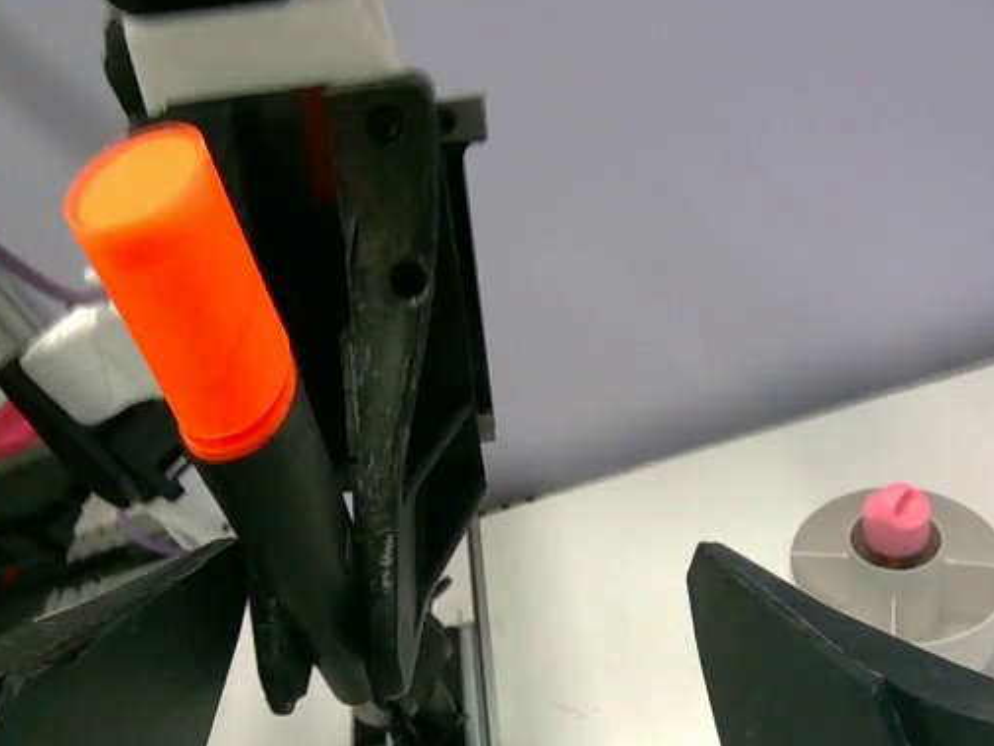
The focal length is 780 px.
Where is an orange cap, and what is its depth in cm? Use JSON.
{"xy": [148, 209], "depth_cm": 8.4}
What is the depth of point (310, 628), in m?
0.134
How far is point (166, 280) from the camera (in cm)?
8.7
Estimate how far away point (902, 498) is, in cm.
52.6
